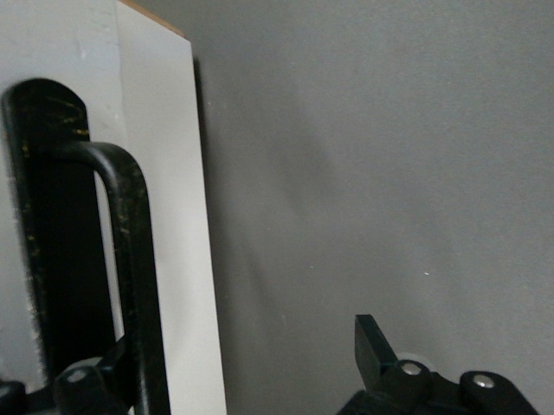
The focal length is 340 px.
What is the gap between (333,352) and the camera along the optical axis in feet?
0.892

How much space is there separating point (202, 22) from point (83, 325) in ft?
0.749

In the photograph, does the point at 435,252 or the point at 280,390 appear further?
the point at 280,390

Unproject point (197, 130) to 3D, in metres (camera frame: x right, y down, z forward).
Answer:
(-0.063, -0.063, 0.258)

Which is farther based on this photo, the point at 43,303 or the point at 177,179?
the point at 177,179

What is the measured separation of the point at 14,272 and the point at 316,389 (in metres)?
0.243

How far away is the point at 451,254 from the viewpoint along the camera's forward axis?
9.19 inches

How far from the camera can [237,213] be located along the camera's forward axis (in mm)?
275

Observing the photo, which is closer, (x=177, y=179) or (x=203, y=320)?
(x=177, y=179)

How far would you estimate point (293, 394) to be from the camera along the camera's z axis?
0.289 m

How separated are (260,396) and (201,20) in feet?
1.048

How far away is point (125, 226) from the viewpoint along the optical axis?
0.350 ft

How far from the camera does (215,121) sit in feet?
0.876

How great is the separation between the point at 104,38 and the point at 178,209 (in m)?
0.111

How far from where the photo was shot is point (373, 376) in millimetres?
120

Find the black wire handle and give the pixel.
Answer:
(131, 260)

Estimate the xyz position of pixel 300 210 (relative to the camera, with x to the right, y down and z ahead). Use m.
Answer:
(0.016, -0.001, 0.259)

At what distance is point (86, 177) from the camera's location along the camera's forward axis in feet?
0.455
